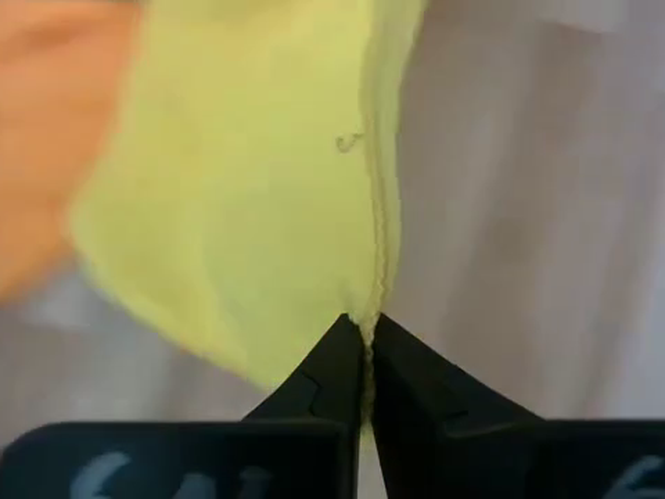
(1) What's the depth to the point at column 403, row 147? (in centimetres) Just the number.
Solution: 29.4
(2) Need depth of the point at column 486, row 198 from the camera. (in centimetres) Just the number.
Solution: 28.9
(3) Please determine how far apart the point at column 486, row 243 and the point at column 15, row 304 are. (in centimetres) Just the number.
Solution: 31.5
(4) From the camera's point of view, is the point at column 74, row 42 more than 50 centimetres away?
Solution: no
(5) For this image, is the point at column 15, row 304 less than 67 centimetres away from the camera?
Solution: yes
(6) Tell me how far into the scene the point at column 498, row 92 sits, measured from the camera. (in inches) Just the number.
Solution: 11.6
